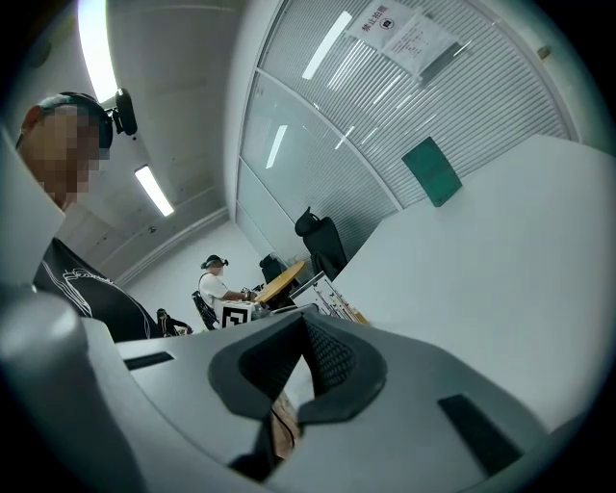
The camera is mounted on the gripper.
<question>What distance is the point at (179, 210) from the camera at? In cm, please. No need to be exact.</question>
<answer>259 cm, roughly.</answer>
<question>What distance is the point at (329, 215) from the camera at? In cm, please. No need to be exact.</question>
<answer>131 cm, roughly.</answer>
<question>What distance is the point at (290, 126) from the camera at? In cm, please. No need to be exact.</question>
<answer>101 cm, roughly.</answer>
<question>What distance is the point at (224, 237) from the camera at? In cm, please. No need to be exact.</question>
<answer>354 cm, roughly.</answer>
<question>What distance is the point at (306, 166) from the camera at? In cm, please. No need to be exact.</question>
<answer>115 cm, roughly.</answer>
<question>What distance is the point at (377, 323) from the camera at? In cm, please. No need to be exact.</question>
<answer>28 cm, roughly.</answer>
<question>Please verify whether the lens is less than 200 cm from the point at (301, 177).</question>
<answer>yes</answer>
